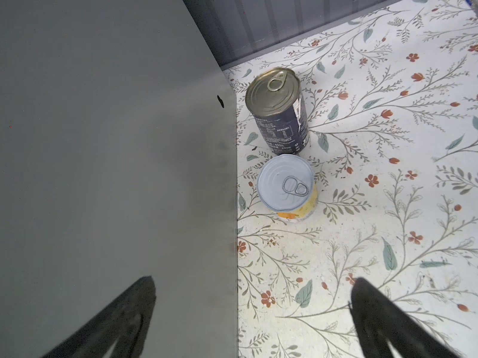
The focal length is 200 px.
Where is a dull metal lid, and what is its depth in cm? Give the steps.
Position in the image: (285, 182)
Edge pixels: (284, 154), (286, 211)
Size in the image = √((286 − 284)² + (211 − 154)²) = 57 px
True size ≈ 7.3 cm
Distance = focal length × true size ÷ size in the image = 200 × 7.3 ÷ 57 = 25.6 cm
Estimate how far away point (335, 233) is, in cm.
27.0
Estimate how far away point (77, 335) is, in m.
0.062
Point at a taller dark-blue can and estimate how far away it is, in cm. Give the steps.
Position in the image: (273, 98)
Edge pixels: (254, 117), (304, 107)
Size in the image = √((304 − 254)² + (117 − 107)²) = 51 px
True size ≈ 6.5 cm
Distance = focal length × true size ÷ size in the image = 200 × 6.5 ÷ 51 = 25.5 cm
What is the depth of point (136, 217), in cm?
15.4
